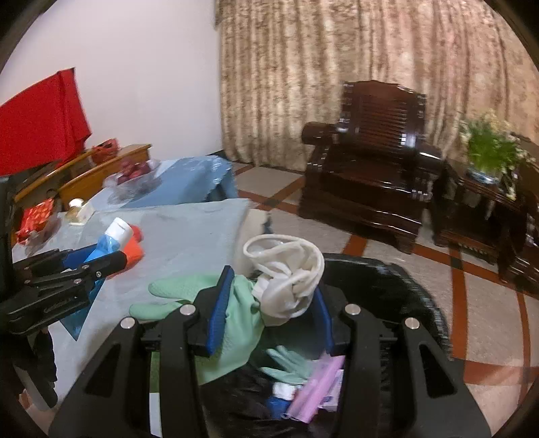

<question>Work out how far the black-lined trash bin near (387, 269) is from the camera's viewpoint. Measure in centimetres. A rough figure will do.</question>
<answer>roughly 29 cm</answer>
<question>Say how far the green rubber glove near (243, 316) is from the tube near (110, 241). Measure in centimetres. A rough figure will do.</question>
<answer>roughly 15 cm</answer>
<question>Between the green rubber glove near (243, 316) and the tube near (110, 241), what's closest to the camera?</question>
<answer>the green rubber glove</answer>
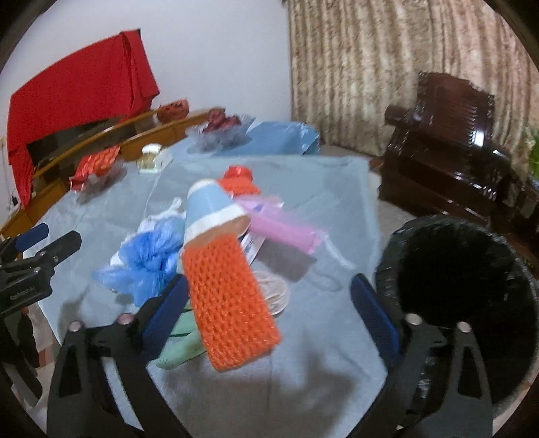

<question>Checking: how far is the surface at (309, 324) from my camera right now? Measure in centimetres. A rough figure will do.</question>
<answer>roughly 19 cm</answer>
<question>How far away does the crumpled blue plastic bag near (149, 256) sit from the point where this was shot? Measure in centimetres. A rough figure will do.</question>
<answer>roughly 22 cm</answer>
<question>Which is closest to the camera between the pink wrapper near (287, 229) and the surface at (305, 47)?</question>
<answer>the pink wrapper near (287, 229)</answer>
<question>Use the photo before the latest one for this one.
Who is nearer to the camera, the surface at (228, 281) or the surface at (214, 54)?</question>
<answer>the surface at (228, 281)</answer>
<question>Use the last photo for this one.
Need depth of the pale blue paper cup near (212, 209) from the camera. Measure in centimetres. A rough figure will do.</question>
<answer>roughly 23 cm</answer>
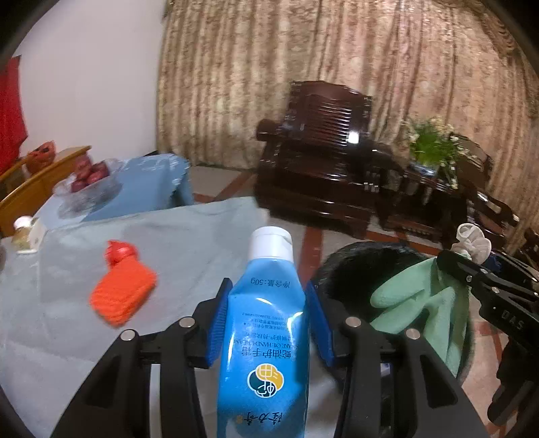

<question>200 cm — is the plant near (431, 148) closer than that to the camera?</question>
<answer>yes</answer>
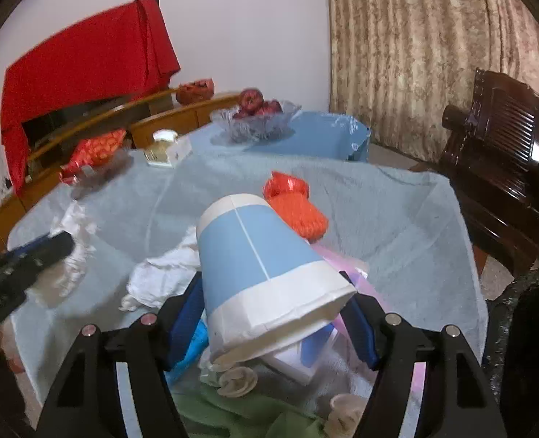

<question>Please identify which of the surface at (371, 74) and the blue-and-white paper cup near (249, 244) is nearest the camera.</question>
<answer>the blue-and-white paper cup near (249, 244)</answer>
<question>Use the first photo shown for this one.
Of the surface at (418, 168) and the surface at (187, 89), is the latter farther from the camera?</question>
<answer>yes</answer>
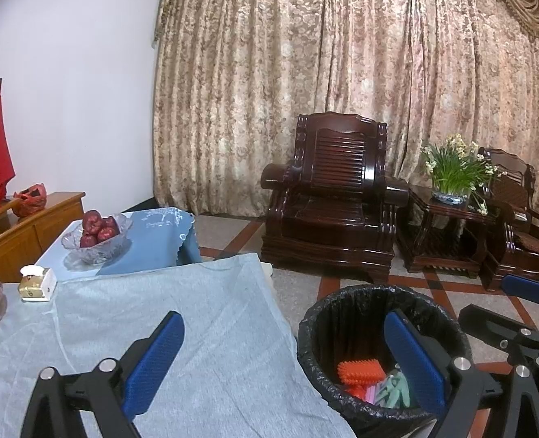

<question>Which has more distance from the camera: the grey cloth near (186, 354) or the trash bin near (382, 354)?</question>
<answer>the trash bin</answer>
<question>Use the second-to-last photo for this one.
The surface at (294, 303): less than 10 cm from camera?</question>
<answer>yes</answer>
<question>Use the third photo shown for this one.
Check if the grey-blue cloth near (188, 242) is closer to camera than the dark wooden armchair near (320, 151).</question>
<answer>yes</answer>
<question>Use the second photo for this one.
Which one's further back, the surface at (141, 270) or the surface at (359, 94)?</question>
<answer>the surface at (359, 94)</answer>
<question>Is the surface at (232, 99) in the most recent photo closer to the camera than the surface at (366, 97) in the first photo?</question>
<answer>no</answer>
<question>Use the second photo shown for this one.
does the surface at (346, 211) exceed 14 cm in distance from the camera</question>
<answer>yes</answer>
